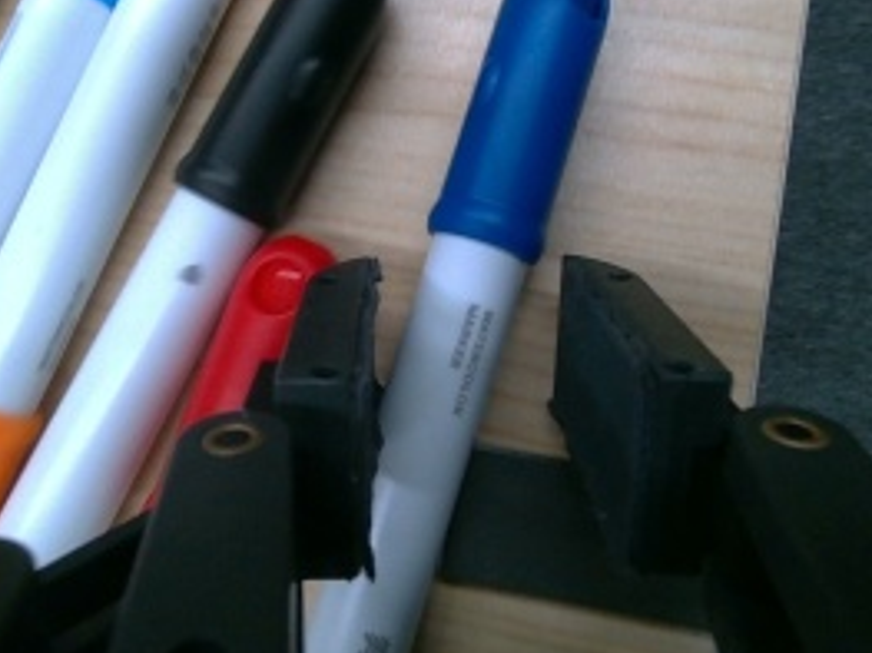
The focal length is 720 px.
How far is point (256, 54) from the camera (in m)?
0.107
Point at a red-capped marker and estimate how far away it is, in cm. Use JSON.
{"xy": [256, 309], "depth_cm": 9.8}
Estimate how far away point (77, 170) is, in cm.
10.9
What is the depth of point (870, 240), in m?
0.726
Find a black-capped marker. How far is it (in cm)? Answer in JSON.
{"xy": [286, 84], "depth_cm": 10.6}
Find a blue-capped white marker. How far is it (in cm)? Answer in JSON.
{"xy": [502, 200], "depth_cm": 10.2}
